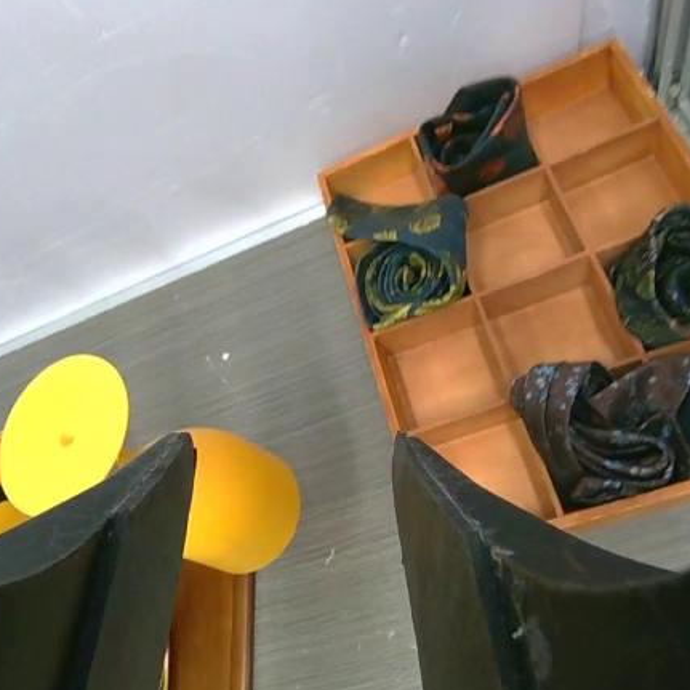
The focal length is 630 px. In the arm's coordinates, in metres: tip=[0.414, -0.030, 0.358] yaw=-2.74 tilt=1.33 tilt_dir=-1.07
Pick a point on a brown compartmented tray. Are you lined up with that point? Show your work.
Brown compartmented tray: at (549, 226)
Spot straight below the gripper: (484, 589)
Offset right in the picture ≈ 0.087 m
Offset up in the picture ≈ 0.272 m
Picture right, in the arm's axes = (cos(yaw), sin(yaw)) = (cos(-2.74), sin(-2.74)) = (-0.920, -0.391)
Picture up, in the arm's axes = (-sin(yaw), cos(yaw)) = (0.391, -0.920)
Move = offset right × picture right + offset up × picture up = 0.087 × (-0.920, -0.391) + 0.272 × (0.391, -0.920) = (0.026, -0.284) m
Goal = tip + move = (0.414, -0.030) + (0.026, -0.284) = (0.440, -0.314) m
Distance to move = √(0.026² + (-0.284)²) = 0.285 m
Lined up (within 0.02 m)? 0.285 ≥ 0.02, so no
